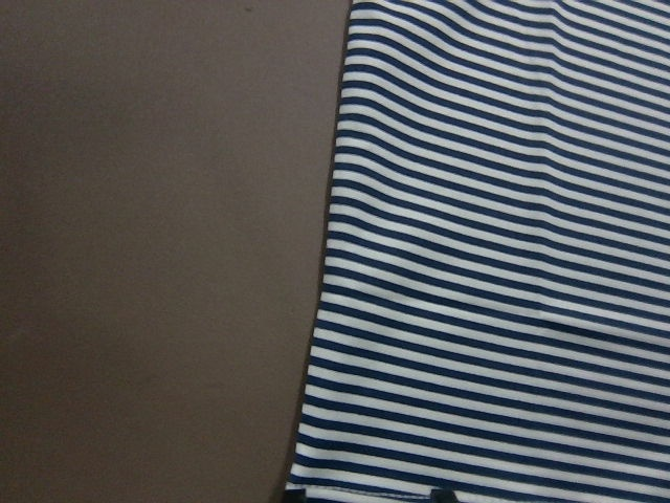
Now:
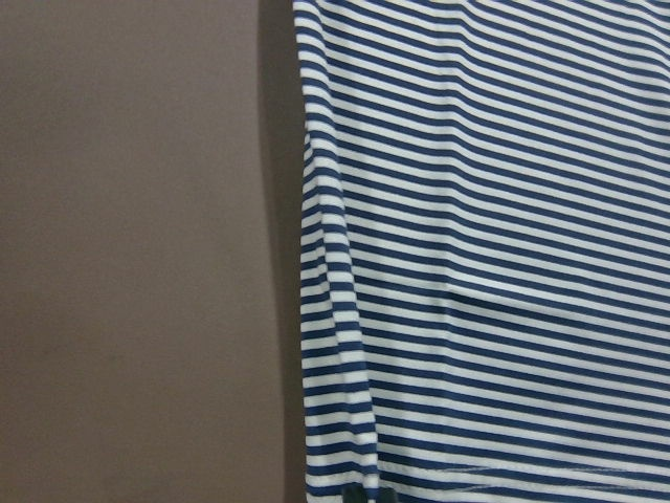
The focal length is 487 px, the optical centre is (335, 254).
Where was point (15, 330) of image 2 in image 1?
[114, 357]
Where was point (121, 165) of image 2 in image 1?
[218, 188]
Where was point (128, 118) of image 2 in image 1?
[223, 142]
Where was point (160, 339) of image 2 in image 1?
[257, 366]
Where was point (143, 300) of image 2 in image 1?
[240, 326]
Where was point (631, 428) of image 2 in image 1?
out of view
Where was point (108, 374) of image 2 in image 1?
[206, 402]
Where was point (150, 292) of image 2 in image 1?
[246, 318]
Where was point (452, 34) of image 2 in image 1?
[540, 51]
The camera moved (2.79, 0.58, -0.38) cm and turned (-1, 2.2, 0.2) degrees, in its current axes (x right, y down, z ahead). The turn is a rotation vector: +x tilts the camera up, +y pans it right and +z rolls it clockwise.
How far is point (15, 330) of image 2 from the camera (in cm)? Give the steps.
Same point in image 1: (114, 357)
Lens distortion: small
With the camera's turn undone = (114, 357) rotated by (1, -2.2, -0.2) degrees = (92, 351)
Parallax in x = 92 − 15 = 77 px
Pixels from centre = 92 − 335 = -243 px
Depth = (focal length × move right − pixels from centre × move ahead) ÷ parallax = (487 × 2.79 − (-243) × (-0.38)) ÷ 77 = (1358.73 − 92.34) ÷ 77 = 1266.39 ÷ 77 = 16.4 cm
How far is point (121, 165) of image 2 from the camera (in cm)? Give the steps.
Same point in image 1: (218, 188)
Lens distortion: small
With the camera's turn undone = (218, 188) rotated by (1, -2.2, -0.2) degrees = (197, 179)
Parallax in x = 197 − 121 = 76 px
Pixels from centre = 197 − 335 = -138 px
Depth = (focal length × move right − pixels from centre × move ahead) ÷ parallax = (487 × 2.79 − (-138) × (-0.38)) ÷ 76 = (1358.73 − 52.44) ÷ 76 = 1306.29 ÷ 76 = 17.2 cm
